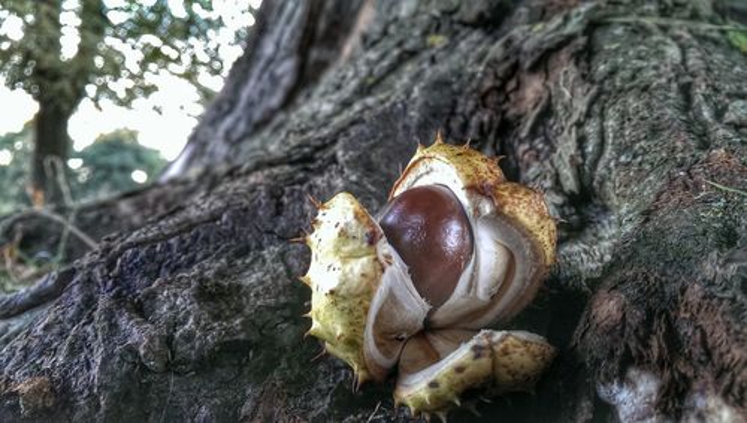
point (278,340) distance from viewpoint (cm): 32
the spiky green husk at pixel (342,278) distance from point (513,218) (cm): 5
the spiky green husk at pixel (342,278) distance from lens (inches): 11
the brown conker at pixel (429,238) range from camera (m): 0.29
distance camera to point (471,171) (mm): 297
